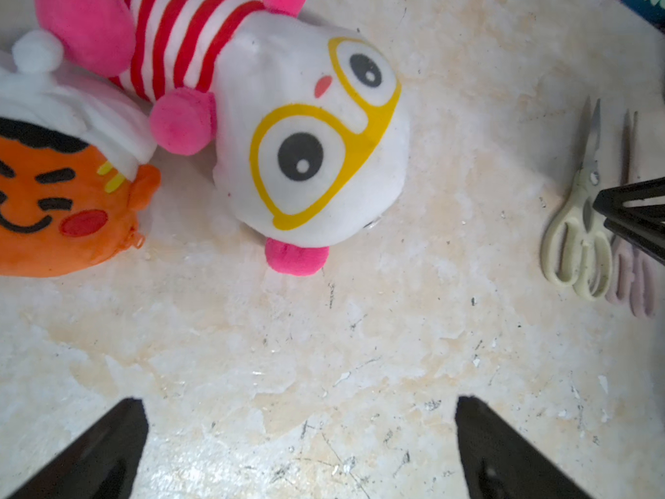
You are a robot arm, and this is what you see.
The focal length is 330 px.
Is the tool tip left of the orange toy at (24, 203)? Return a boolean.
false
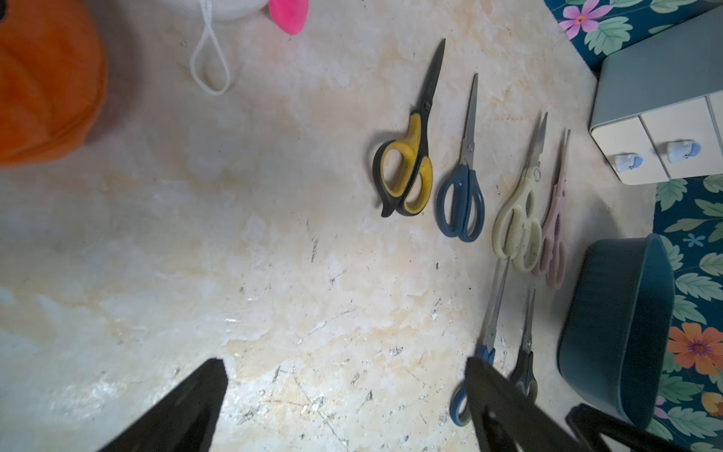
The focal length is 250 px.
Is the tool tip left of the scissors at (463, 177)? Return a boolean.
true
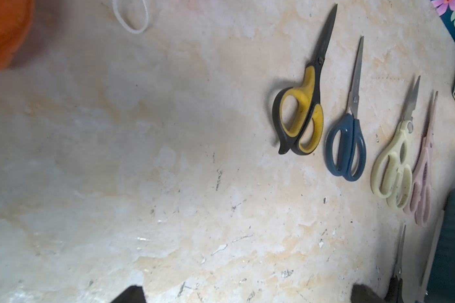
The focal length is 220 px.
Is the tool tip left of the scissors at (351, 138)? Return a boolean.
true
